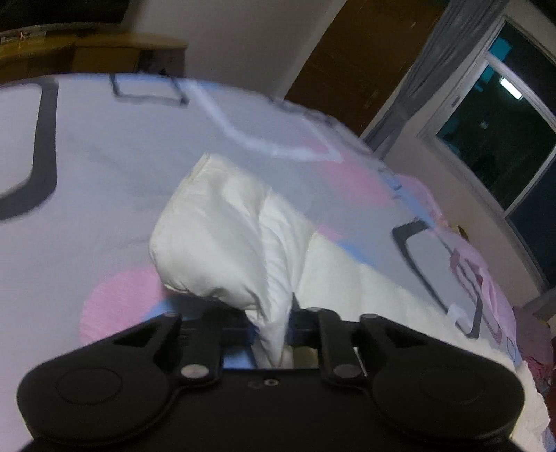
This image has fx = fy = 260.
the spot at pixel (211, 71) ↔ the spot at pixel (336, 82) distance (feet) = 3
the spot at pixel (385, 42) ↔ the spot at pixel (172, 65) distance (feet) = 5
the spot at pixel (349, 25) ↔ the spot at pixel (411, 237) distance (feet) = 7
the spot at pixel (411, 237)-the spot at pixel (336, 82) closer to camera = spot at pixel (411, 237)
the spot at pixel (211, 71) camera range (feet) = 5
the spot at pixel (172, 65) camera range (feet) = 5
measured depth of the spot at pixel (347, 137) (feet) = 2
